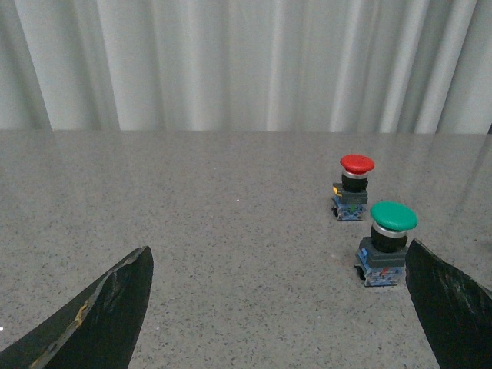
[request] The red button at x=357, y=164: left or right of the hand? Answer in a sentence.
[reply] That's right.
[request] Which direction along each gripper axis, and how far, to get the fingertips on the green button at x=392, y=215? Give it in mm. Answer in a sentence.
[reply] Move the gripper 115 mm right, 83 mm down and 135 mm forward.
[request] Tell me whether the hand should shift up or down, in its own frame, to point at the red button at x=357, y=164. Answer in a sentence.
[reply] In the gripper frame, pointing straight at the red button at x=357, y=164 requires the gripper to move down.
